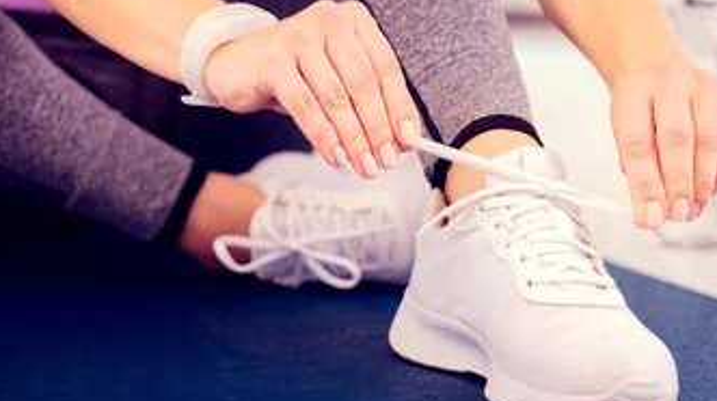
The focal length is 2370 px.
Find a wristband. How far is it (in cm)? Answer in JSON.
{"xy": [212, 39], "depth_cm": 133.9}
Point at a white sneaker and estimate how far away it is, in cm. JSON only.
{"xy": [532, 305], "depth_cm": 136.3}
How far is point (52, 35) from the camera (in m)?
1.77
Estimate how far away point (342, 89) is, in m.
1.24
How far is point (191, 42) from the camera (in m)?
1.35
